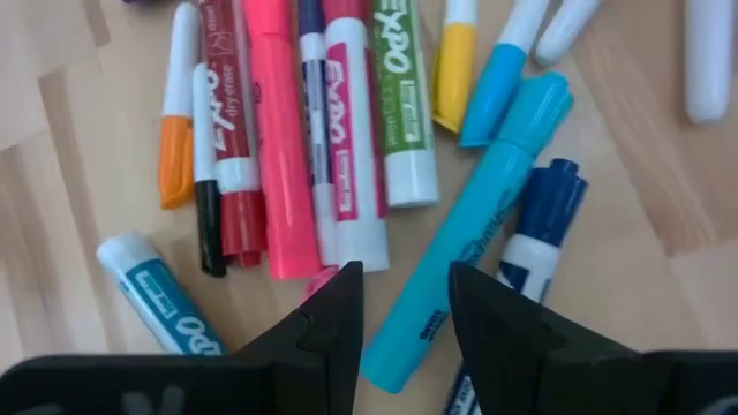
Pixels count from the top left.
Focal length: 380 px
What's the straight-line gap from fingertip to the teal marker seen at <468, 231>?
1.1 in.
